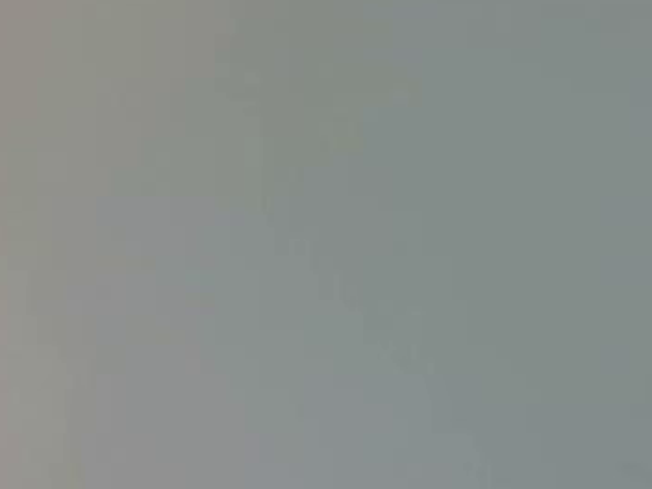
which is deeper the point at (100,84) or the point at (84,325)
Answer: The point at (100,84) is further away.
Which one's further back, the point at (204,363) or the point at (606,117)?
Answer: The point at (606,117), by depth.
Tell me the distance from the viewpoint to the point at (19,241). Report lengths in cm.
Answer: The camera is 54.3 centimetres from the point at (19,241).
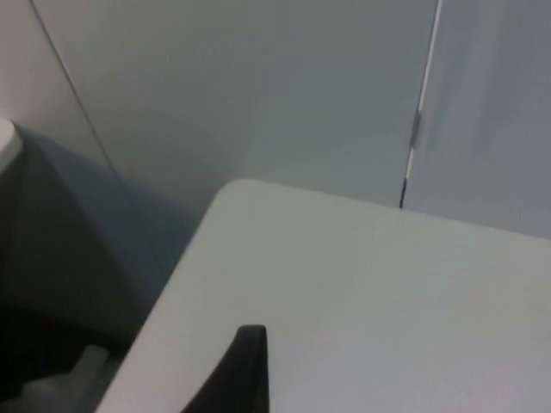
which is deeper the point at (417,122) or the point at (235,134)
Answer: The point at (235,134) is further away.
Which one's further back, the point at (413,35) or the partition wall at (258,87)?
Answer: The partition wall at (258,87), by depth.
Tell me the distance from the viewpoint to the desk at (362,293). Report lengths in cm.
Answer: The camera is 51.8 centimetres from the desk at (362,293).
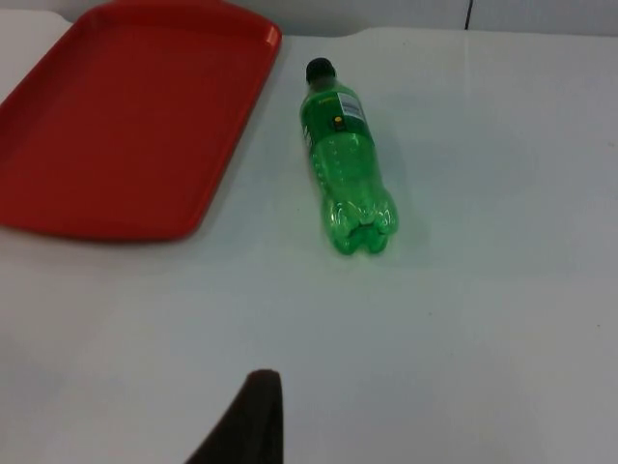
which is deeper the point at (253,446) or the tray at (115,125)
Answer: The tray at (115,125) is further away.
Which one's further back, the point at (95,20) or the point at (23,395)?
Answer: The point at (95,20), by depth.
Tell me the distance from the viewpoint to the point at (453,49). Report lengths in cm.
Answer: The camera is 68.4 centimetres from the point at (453,49).
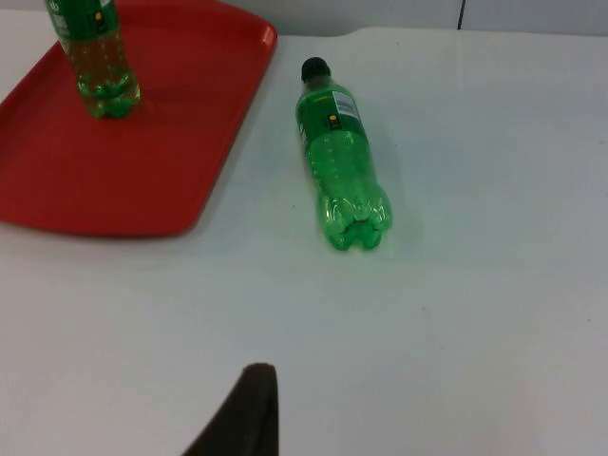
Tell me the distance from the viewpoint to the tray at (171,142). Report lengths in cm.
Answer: The camera is 58.8 centimetres from the tray at (171,142).
